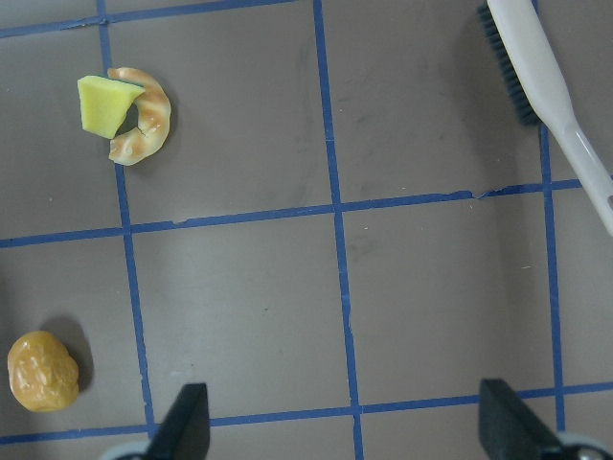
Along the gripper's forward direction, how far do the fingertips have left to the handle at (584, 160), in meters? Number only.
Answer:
0.287
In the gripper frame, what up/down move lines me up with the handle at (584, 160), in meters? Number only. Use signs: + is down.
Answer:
-0.101
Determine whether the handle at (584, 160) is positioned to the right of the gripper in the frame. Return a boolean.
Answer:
true
